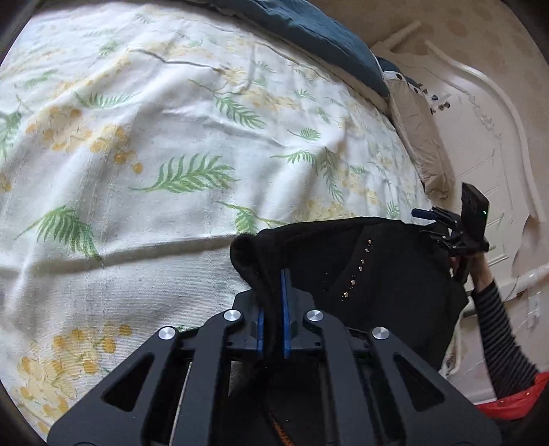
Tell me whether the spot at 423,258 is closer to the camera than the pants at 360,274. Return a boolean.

false

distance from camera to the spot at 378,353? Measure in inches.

Roughly 2.1 inches.

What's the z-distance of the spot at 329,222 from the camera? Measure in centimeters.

Its depth is about 17.6 centimeters.

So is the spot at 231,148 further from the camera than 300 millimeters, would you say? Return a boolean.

false

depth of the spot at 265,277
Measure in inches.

Somewhere near 4.0 inches.

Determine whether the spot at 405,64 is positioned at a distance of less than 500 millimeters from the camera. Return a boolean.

false

